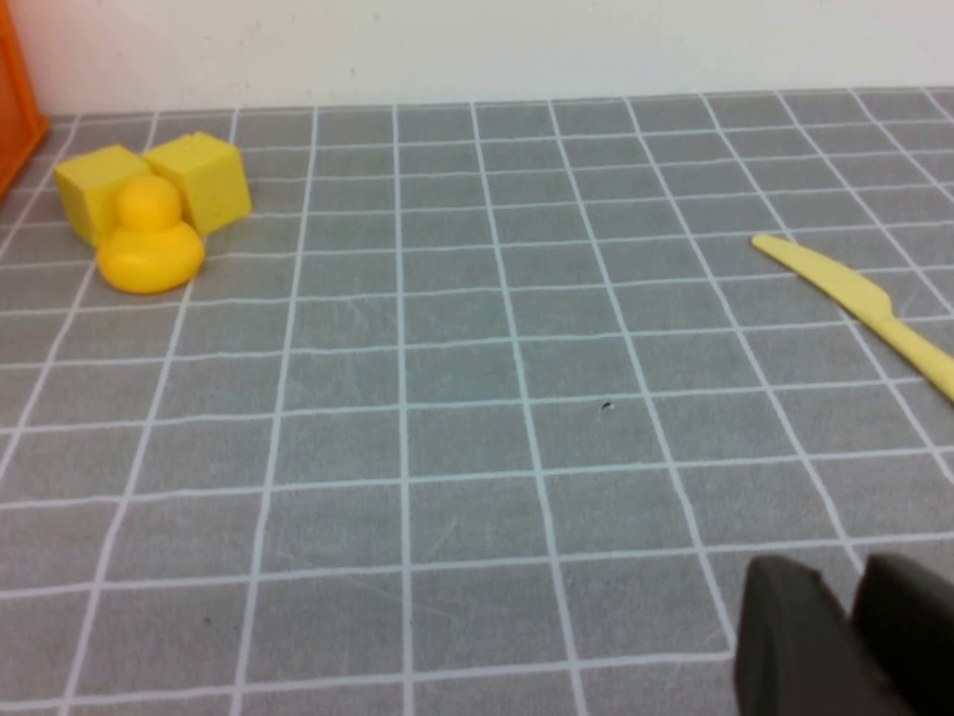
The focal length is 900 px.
If a spotlight crossed the photo starting at the right edge, would it light the duck after or before lighting the centre?
A: before
B: after
B
In a per-half count of items, which half's total, right or left, does the duck not add to?
A: right
B: left
A
